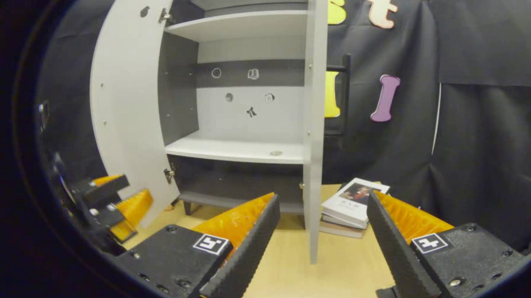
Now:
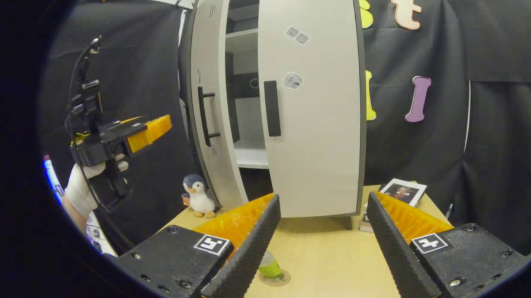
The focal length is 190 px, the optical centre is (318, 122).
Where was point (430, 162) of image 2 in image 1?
[395, 163]
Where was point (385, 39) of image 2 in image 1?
[355, 37]
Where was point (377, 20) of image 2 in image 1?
[350, 17]
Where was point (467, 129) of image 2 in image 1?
[435, 131]
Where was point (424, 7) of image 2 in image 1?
[400, 7]
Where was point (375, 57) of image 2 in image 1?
[343, 54]
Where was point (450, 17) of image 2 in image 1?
[427, 18]
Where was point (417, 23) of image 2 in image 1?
[391, 23]
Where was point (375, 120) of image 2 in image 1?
[337, 118]
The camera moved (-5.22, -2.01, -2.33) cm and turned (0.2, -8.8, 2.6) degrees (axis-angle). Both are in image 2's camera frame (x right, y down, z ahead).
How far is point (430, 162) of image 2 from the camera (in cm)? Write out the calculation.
Match in image 1: (395, 163)
Lens distortion: too large to triangulate
Estimated depth ≈ 103.3 cm
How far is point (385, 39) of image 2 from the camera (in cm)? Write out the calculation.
Match in image 1: (355, 37)
Lens distortion: too large to triangulate
Estimated depth ≈ 92.2 cm
